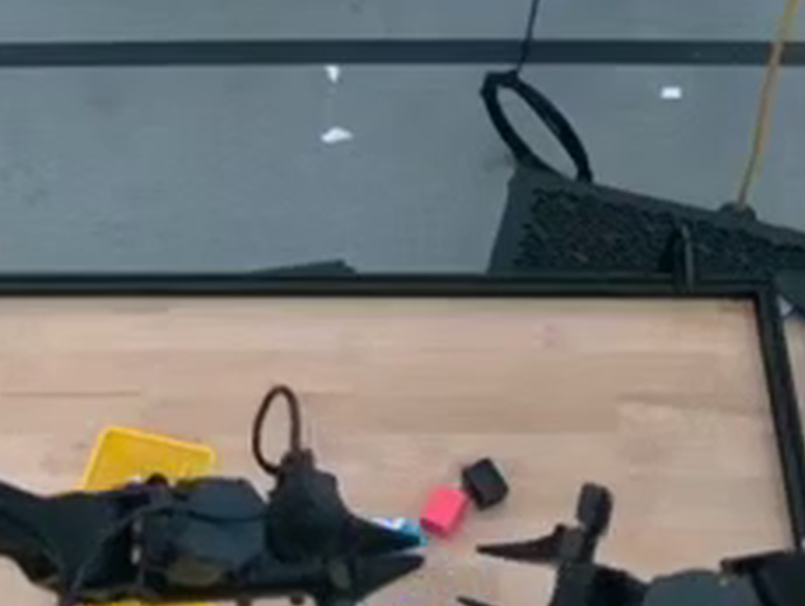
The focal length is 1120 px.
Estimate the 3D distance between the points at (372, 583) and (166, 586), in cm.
16.1
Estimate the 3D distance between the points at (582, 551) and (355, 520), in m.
0.181
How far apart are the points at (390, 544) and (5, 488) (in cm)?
29.9
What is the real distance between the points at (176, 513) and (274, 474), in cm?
10.8
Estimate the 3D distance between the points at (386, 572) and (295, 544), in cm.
9.6
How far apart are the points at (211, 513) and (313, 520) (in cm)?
7.7
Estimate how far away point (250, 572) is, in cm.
80.5
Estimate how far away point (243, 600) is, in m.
0.832
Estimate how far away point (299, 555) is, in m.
0.797
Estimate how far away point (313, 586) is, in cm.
83.0
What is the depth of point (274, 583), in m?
0.816
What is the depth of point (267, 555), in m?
0.802
